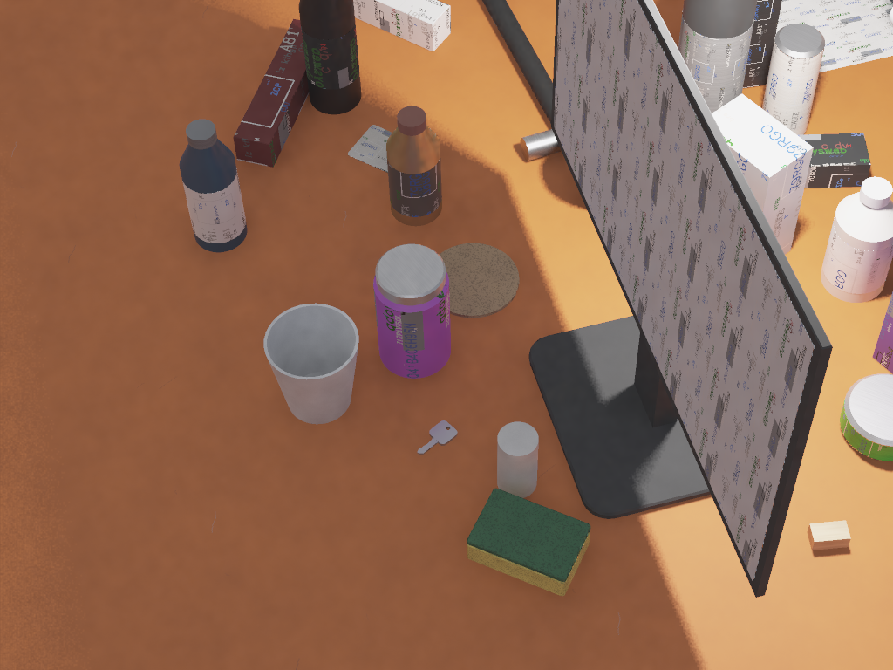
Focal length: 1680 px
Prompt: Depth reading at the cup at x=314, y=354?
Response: 1.68 m

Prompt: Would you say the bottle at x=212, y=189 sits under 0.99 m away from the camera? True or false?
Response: false

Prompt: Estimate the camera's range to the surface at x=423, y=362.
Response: 1.67 m

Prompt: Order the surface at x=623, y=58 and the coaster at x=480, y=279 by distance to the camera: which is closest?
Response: the surface at x=623, y=58

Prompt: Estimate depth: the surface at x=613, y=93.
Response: 1.47 m

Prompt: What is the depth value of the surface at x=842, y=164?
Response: 1.81 m

